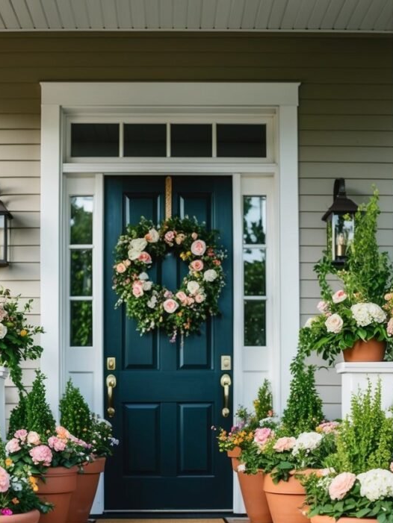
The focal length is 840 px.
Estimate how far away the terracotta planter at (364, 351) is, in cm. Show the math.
Edge pixels: (342, 352), (385, 351)
Actual size: about 20.8 cm
Size in pixels = sqrt((385 - 342)^2 + (352 - 351)^2) = 43 px
Depth = focal length * actual size / size in pixels = 840 * 20.8 / 43 = 406.3 cm
